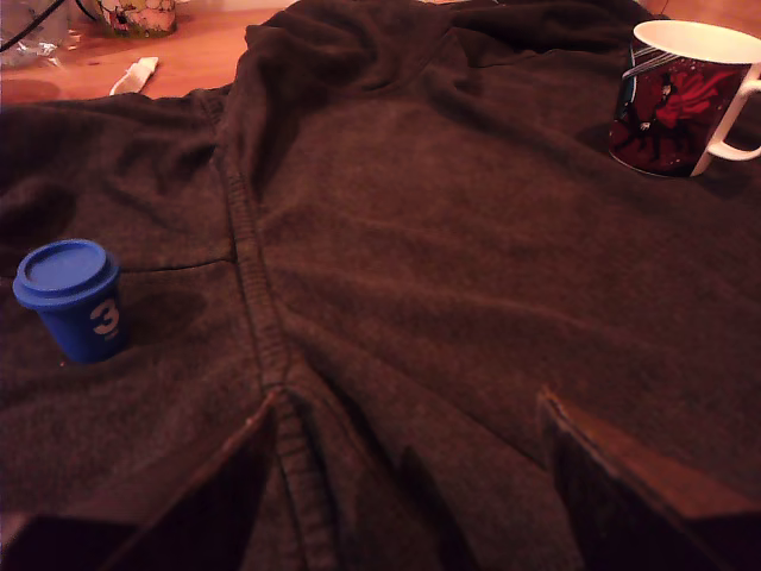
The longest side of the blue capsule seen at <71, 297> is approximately 48 mm.
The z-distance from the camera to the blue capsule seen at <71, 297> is 196 mm.
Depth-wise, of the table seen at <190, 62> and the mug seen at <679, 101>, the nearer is the mug.
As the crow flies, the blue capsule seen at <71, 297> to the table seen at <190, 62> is 356 mm.
